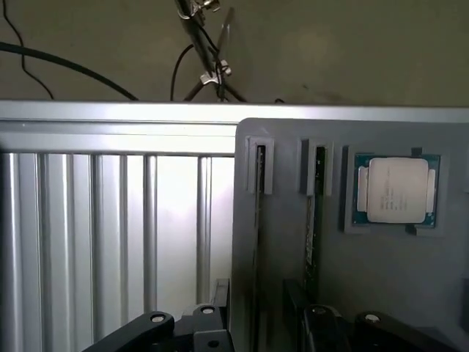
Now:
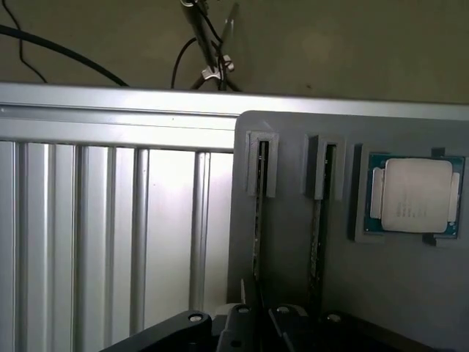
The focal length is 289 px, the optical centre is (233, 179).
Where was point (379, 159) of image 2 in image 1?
[364, 159]
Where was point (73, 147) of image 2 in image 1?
[88, 156]
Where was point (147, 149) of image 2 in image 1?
[154, 156]
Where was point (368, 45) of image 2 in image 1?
[362, 44]
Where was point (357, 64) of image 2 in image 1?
[351, 64]
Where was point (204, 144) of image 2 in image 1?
[207, 150]
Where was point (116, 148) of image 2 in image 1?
[127, 156]
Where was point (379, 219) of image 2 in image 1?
[365, 212]
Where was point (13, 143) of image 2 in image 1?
[35, 154]
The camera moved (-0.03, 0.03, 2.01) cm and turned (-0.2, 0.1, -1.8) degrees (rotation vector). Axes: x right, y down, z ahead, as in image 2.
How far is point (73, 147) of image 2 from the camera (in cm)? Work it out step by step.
Same point in image 1: (88, 156)
Lens distortion: small
With the camera's turn undone = (88, 156) rotated by (0.2, -0.1, 1.8) degrees = (88, 150)
Disparity in x = 88 - 73 = 15 px
Pixels from centre = 88 - 233 = -145 px
Depth = (focal length * move right - pixels from centre * move ahead) / disparity = (289 * (-0.03) - (-145) * 2.01) / 15 = (-8.67 - (-291.45)) / 15 = 282.78 / 15 = 18.9 cm
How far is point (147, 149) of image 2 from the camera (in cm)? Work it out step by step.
Same point in image 1: (154, 156)
Lens distortion: small
With the camera's turn undone = (154, 156) rotated by (0.2, -0.1, 1.8) degrees = (154, 152)
Disparity in x = 154 - 147 = 7 px, too small to triangulate
Depth by eye ~ 18.8 cm
